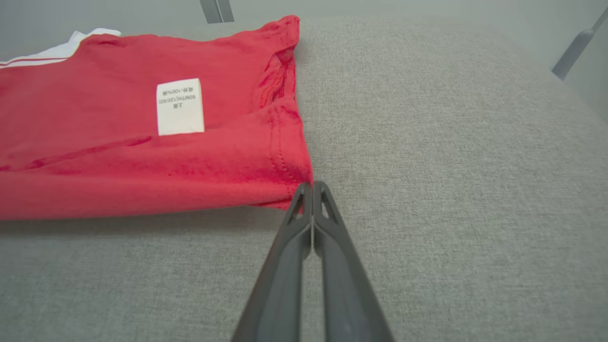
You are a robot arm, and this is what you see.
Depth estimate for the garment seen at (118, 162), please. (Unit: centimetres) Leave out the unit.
14.0
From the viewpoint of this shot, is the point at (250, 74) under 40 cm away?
yep
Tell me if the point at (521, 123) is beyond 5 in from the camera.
yep
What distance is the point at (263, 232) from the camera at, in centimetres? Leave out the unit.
14.1
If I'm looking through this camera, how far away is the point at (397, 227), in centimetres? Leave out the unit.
13.7
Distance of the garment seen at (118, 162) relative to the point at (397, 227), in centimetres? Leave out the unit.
17.2
